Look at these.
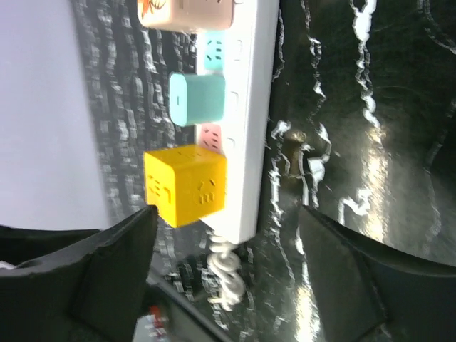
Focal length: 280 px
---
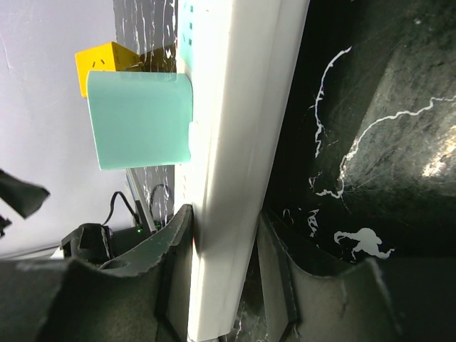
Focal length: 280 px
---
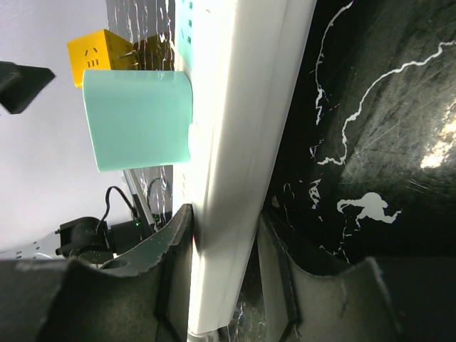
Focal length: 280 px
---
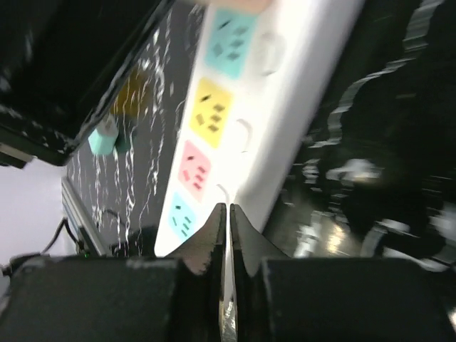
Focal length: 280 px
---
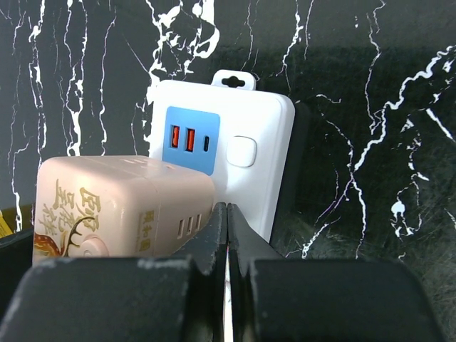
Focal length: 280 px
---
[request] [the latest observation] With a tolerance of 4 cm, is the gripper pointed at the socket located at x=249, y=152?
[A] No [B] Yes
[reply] [B] Yes
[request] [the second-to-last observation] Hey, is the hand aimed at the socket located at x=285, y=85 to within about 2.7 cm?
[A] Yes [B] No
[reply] [B] No
